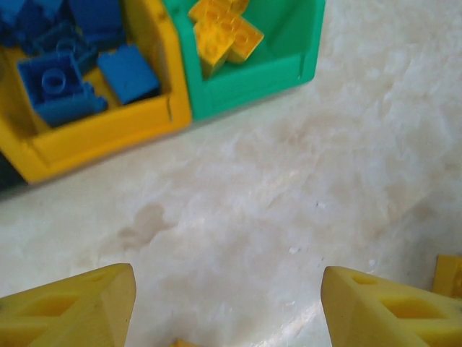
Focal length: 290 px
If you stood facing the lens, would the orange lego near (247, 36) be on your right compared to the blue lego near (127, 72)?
No
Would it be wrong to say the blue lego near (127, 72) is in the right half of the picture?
Yes
